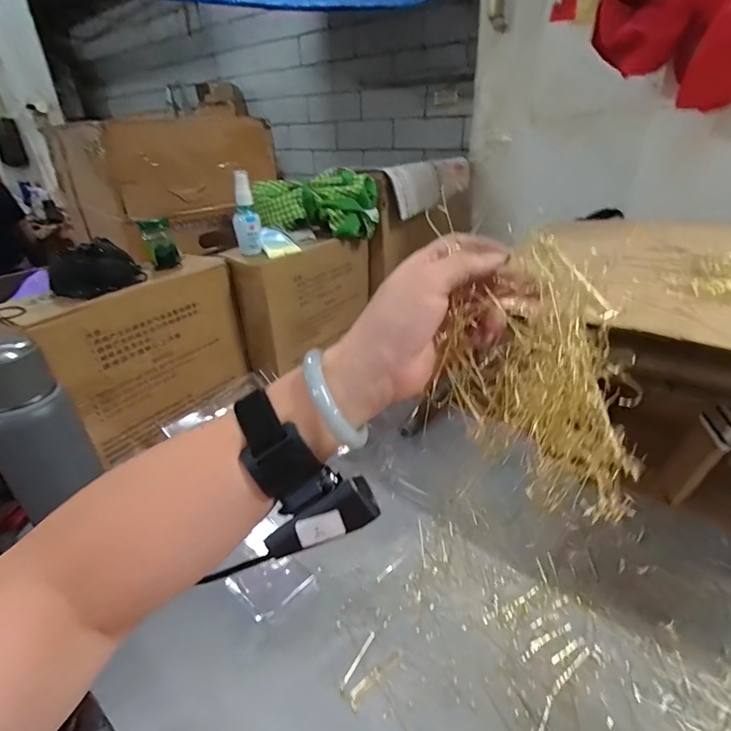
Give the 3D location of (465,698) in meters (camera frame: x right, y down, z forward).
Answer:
(0.088, 0.293, 0.374)

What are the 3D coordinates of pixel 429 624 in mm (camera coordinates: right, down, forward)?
(65, 264, 432)

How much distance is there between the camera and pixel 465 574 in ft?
1.577

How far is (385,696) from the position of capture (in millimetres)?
379

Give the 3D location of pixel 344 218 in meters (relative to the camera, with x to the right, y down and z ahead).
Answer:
(-0.037, -0.256, 0.740)

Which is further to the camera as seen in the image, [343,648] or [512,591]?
[512,591]

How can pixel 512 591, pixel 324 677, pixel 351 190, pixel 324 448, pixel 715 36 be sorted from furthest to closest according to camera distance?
pixel 351 190, pixel 715 36, pixel 512 591, pixel 324 677, pixel 324 448

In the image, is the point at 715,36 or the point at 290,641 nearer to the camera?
the point at 290,641

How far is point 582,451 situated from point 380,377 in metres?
0.175

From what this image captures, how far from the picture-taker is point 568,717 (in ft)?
1.187

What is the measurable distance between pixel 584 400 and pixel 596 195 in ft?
2.225

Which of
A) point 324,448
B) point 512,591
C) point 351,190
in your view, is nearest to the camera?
point 324,448

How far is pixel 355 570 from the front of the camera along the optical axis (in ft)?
1.588

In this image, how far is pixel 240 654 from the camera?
0.399 m

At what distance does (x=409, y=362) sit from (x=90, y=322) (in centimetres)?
44.6

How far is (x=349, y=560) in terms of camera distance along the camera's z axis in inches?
19.39

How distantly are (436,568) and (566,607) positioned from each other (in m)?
0.137

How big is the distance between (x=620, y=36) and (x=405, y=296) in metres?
0.626

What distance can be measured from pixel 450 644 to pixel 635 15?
2.655 ft

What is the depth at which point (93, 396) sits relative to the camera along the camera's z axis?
542 millimetres

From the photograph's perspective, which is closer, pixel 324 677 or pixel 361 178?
pixel 324 677

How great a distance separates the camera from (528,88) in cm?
87.9

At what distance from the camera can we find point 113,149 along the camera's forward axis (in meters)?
0.701
